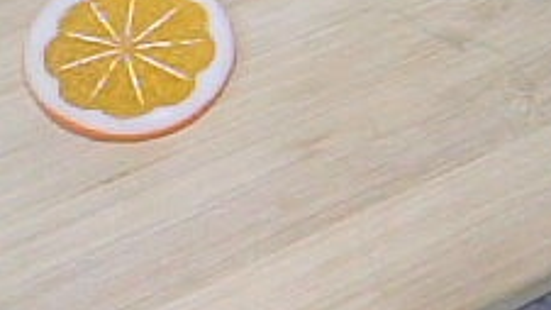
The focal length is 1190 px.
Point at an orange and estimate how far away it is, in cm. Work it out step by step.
Pixel: (127, 57)
Endpoints: (25, 52), (232, 52)
Size in pixels = 232 - 25 = 207 px
Actual size ≈ 5.7 cm
Depth = focal length * actual size / size in pixels = 1190 * 5.7 / 207 = 32.8 cm
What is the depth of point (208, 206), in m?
0.31
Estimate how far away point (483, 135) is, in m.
0.32
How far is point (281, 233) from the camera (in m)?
0.30
